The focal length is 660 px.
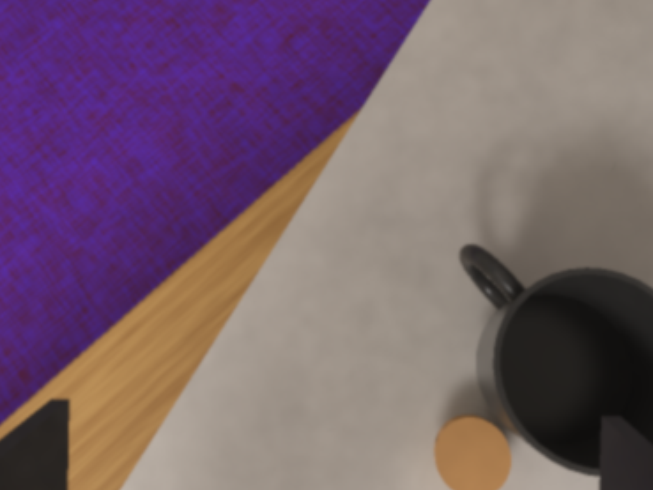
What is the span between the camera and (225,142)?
1.15m

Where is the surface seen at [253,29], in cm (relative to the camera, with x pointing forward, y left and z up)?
(117.7, 13.3, 39.7)

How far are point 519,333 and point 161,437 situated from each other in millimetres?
223

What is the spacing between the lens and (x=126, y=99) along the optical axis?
1.19 m

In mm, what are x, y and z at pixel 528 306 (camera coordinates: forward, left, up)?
(391, -118, -36)

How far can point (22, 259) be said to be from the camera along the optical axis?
1.16 metres

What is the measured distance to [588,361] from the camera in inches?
15.03

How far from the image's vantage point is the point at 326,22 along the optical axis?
1.16 m

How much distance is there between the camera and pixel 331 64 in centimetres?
114.4

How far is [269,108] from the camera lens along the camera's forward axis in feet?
3.76

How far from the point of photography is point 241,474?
40.2cm
